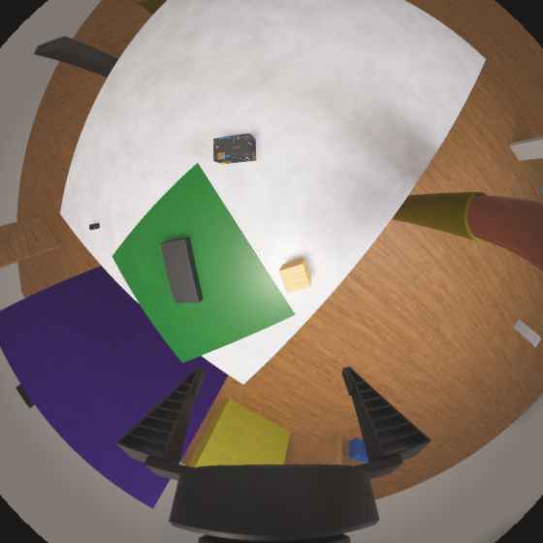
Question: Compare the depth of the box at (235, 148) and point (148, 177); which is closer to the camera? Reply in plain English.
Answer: Between the box at (235, 148) and point (148, 177), the one more in the foreground is the box at (235, 148).

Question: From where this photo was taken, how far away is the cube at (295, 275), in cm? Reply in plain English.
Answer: From where the picture was taken, the cube at (295, 275) is about 32.8cm away.

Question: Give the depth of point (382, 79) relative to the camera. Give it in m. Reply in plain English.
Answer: In this image, the depth of point (382, 79) is roughly 0.234m.

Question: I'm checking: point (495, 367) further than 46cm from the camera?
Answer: yes

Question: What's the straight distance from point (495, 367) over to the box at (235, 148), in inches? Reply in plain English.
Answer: The straight-line distance between point (495, 367) and the box at (235, 148) is 98.8in.

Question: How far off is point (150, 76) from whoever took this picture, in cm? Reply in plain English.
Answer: Point (150, 76) appears at a camera distance of 29.8cm.

